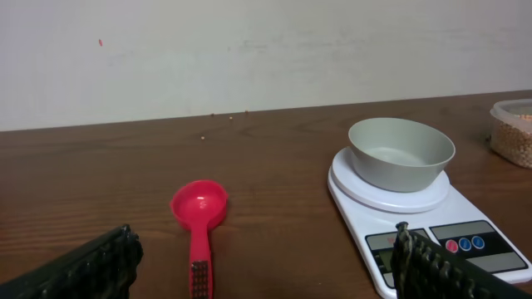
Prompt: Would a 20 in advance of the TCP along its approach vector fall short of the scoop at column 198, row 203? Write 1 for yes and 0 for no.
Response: 0

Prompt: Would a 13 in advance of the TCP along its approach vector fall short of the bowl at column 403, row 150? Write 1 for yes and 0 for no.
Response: 0

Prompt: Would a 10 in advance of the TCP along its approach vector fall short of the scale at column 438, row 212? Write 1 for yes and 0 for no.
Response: 0

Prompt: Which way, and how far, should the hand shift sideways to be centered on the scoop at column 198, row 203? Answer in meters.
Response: Lining my fingers up with the scoop at column 198, row 203 takes a sideways move of 0.087 m to the left.

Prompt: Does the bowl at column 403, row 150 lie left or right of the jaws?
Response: Relative to the end effector, the bowl at column 403, row 150 falls on the right.

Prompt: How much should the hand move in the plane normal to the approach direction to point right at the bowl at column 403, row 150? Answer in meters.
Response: The alignment correction needed for the bowl at column 403, row 150 in the tool frame is 0.189 m to the right and 0.093 m down.

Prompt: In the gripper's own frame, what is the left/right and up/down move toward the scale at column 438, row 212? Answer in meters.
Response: The sideways and vertical offset from the gripper's axis to the scale at column 438, row 212 is 0.194 m to the right and 0.124 m down.

